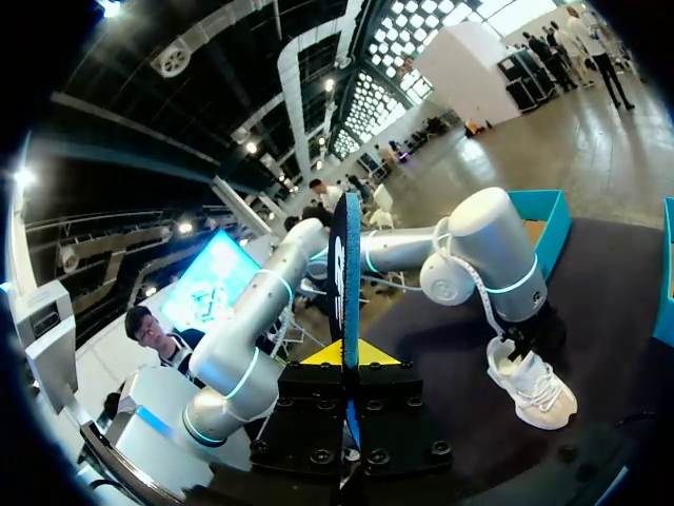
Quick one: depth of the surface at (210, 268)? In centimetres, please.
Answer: 167.1 centimetres
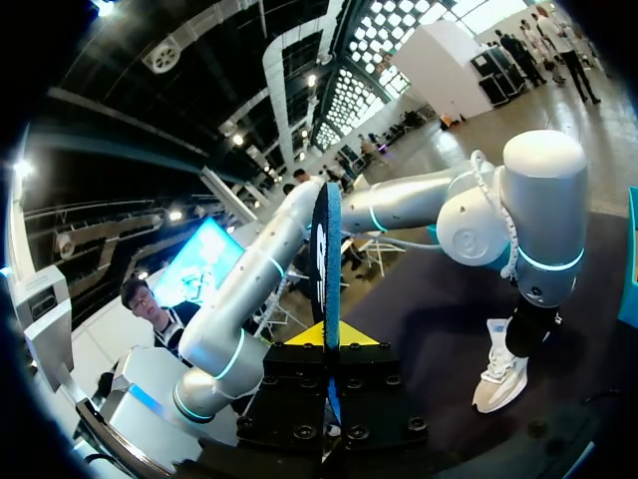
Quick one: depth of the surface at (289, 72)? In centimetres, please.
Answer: 456.7 centimetres
